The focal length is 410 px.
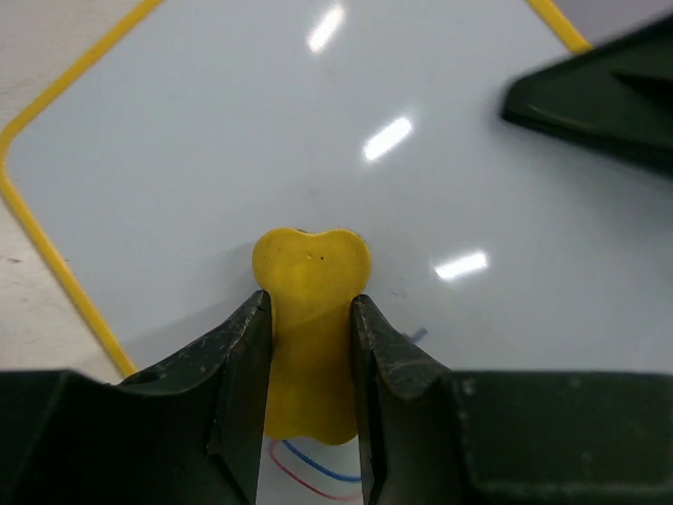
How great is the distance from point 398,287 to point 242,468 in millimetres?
89

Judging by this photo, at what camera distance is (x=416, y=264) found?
152 mm

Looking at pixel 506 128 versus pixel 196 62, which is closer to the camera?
pixel 506 128

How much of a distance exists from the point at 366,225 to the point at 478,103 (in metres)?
0.058

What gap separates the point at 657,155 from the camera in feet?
0.411

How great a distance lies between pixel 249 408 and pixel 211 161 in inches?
4.38

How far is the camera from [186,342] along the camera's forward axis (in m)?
0.176

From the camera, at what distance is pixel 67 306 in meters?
0.171

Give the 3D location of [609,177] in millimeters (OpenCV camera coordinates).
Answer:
(98, -28, 142)

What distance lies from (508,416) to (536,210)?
131 millimetres

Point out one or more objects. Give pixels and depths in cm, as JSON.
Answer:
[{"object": "eraser", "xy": [311, 277], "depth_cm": 13.5}, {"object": "whiteboard", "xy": [315, 137], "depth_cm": 16.1}]

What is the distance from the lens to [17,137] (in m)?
0.190

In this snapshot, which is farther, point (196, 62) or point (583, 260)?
point (196, 62)

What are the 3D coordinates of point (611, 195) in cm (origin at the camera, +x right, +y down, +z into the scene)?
(9.8, -2.1, 14.2)

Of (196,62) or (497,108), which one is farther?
(196,62)

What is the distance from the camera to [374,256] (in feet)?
0.510

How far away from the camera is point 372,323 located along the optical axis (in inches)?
4.36

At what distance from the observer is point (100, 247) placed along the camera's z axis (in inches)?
7.21
